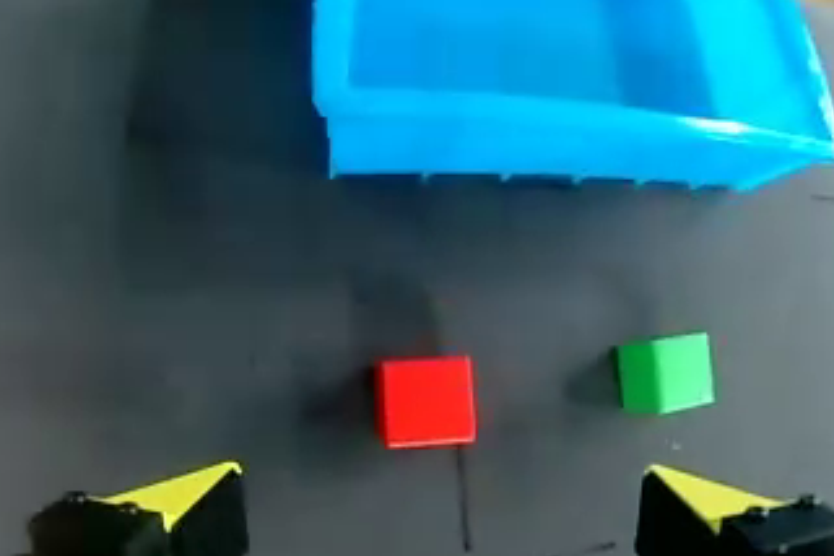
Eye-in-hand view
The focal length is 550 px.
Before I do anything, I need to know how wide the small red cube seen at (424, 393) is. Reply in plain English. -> About 32 millimetres.
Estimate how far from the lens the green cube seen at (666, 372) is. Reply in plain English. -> Somewhere near 199 millimetres.
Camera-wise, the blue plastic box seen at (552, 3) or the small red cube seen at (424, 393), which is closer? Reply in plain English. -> The small red cube sits closer.
